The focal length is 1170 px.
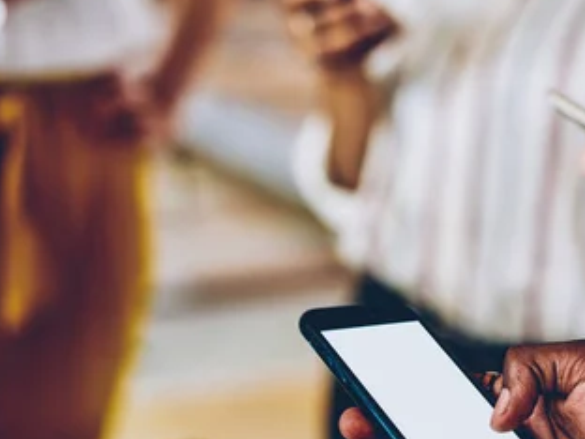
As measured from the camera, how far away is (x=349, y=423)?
1.48ft

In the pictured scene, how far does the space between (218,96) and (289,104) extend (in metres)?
0.44

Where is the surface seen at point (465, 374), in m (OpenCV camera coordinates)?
(0.07, 0.06, 0.46)

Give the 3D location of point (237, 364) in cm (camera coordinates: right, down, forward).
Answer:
(-11, 28, 233)

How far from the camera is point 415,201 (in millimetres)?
990

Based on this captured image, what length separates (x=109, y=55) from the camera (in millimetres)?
1174

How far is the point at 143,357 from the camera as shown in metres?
2.36

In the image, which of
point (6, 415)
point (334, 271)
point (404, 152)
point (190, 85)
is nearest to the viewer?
point (404, 152)

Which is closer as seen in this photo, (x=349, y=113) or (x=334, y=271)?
(x=349, y=113)

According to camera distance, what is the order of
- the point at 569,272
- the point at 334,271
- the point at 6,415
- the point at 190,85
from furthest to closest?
the point at 334,271, the point at 190,85, the point at 6,415, the point at 569,272

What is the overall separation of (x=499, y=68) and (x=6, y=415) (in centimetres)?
62

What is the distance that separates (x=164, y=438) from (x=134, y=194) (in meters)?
0.85

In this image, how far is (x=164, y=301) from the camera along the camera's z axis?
264 cm

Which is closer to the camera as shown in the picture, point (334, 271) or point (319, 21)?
point (319, 21)

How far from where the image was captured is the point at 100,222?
1234 millimetres

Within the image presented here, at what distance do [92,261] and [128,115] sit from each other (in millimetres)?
156

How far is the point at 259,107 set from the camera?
2.93 meters

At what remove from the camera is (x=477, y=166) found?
3.06 feet

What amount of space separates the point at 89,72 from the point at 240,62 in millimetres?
1791

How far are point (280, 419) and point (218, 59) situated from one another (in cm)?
127

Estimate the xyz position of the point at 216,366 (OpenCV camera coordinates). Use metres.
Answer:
(-0.15, 0.29, 2.34)

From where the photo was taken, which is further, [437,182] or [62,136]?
[62,136]

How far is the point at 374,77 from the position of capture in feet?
3.37
